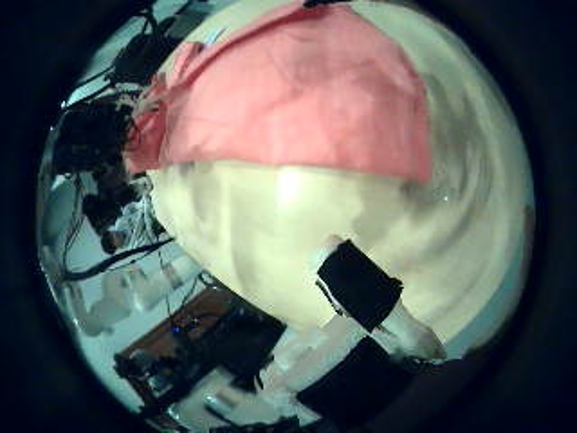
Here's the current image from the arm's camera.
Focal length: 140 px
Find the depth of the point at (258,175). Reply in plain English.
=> Judging by eye, the point at (258,175) is 16.7 cm from the camera.
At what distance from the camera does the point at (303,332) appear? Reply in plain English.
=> From where the picture was taken, the point at (303,332) is about 25.2 cm away.
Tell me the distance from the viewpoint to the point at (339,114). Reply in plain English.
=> The estimated depth of the point at (339,114) from the camera is 8.4 cm.
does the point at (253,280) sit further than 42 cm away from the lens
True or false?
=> False
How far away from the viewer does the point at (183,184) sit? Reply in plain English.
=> The z-distance from the camera to the point at (183,184) is 27.9 cm.
